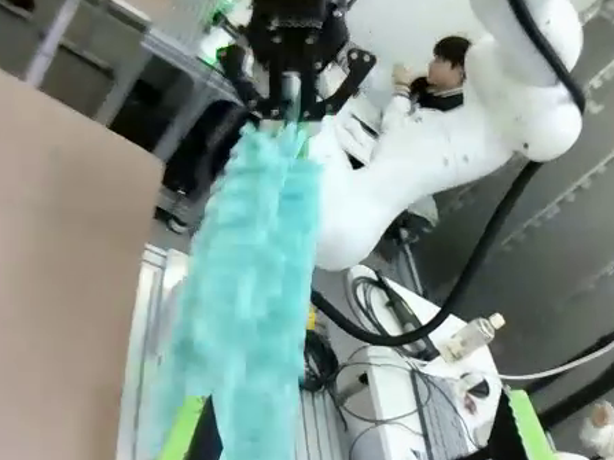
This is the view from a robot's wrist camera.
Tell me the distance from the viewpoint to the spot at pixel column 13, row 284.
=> ~56.3 centimeters
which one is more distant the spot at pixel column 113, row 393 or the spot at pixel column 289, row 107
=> the spot at pixel column 113, row 393
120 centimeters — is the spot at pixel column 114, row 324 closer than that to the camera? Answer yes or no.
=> yes
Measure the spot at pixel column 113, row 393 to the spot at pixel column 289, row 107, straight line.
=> ~41.3 centimeters
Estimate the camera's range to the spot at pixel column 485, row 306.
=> ~235.8 centimeters
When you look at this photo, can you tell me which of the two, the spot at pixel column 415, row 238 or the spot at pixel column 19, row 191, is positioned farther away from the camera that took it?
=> the spot at pixel column 415, row 238
